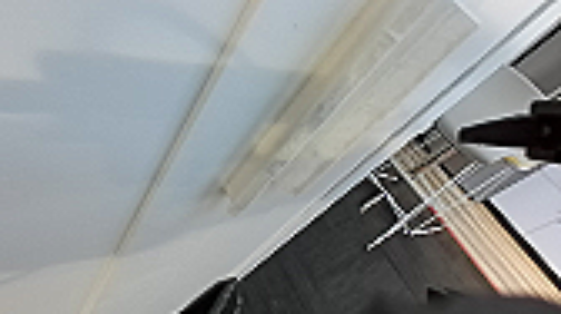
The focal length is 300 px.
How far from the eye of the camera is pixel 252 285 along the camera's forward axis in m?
1.244

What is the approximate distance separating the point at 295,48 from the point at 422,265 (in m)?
2.207

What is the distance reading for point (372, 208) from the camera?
2.129 meters

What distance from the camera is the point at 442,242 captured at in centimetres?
236.0

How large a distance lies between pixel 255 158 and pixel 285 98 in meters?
0.056

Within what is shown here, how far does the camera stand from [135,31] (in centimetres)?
11.0

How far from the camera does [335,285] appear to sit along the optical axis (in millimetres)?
1488

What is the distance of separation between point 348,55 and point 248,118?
7.2cm

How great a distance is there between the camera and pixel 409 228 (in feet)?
7.206

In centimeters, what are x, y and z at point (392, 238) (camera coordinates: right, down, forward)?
(78.1, 49.6, 201.6)

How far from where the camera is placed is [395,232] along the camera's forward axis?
2089 millimetres

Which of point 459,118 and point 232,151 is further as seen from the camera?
point 459,118

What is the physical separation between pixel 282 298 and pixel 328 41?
128.4 centimetres

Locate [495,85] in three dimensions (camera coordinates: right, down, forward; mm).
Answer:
(954, -349, 1293)

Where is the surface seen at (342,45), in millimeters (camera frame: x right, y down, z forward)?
(37, -68, 169)

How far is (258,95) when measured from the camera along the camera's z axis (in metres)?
0.179

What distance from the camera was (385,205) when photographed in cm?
225.1

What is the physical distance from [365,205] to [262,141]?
200.7 cm

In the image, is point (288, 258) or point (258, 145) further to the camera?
point (288, 258)

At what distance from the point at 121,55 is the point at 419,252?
91.59 inches

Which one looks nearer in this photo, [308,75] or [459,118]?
[308,75]
